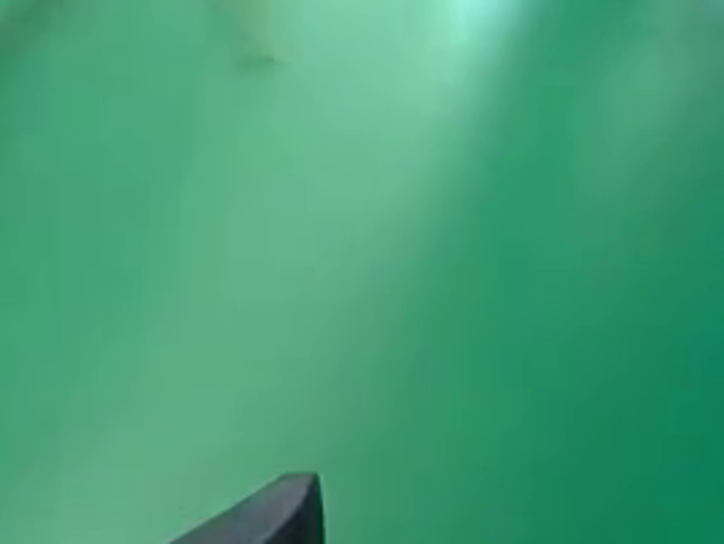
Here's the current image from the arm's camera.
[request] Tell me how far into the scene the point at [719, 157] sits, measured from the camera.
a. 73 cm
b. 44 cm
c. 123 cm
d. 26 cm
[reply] b.
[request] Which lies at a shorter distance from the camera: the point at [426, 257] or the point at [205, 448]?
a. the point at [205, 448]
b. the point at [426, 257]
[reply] a.
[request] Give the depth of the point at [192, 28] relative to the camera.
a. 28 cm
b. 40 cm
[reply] b.
